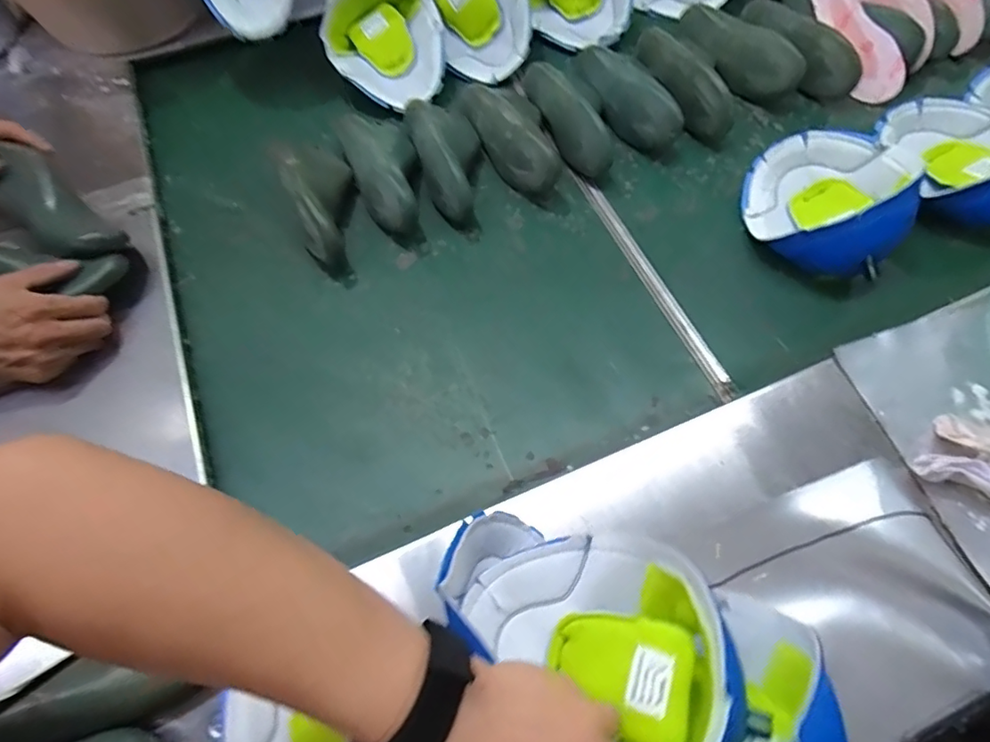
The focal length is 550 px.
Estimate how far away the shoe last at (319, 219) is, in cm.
63.3
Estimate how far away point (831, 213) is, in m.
0.56
